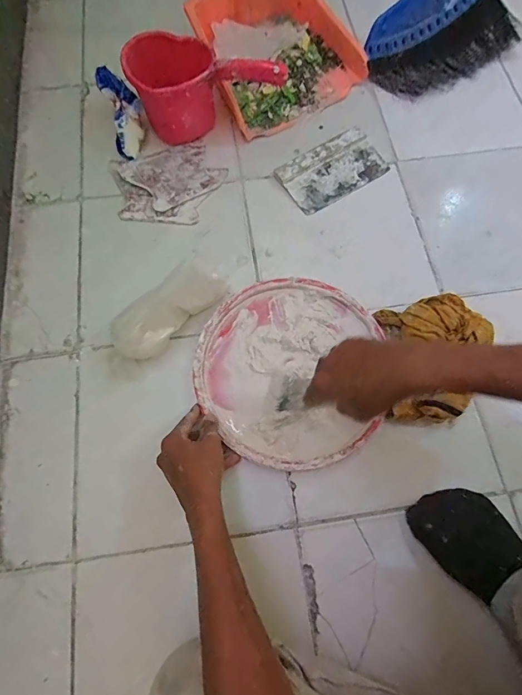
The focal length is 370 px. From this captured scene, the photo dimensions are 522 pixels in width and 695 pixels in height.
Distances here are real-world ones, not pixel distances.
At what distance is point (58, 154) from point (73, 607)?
0.754 m

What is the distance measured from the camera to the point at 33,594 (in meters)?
0.481

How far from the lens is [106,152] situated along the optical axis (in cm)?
70.9

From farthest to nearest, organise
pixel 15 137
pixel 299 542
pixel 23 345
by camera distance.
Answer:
pixel 15 137, pixel 23 345, pixel 299 542

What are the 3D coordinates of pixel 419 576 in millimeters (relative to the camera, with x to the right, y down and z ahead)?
(205, 296, 483)

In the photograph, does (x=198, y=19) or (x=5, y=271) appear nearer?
(x=5, y=271)

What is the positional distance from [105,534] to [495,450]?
561mm

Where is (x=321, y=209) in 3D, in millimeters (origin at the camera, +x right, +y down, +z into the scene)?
(110, -250, 674)

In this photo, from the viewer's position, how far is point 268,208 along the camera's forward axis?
0.670 meters

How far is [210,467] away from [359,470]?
0.222m

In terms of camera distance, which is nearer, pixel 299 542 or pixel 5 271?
pixel 299 542

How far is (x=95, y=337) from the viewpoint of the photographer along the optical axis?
1.950ft

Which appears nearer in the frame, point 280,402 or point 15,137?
point 280,402

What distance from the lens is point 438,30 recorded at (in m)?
0.737

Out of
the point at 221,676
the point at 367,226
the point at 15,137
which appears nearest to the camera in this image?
the point at 221,676

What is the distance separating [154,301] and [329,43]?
68.7cm

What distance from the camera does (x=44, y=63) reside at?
81.1 centimetres

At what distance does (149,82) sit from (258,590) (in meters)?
0.825

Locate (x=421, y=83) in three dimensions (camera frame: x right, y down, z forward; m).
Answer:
(0.325, -0.534, 0.755)

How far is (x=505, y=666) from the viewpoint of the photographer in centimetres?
43.4

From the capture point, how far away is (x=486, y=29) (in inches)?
29.10

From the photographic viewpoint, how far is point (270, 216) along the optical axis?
0.664 meters

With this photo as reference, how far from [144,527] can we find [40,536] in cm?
14.1
